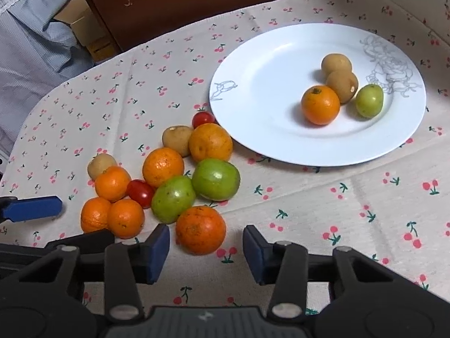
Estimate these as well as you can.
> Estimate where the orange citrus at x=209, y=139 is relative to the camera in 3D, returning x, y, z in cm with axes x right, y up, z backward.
[0.3, 1.9, -20.5]
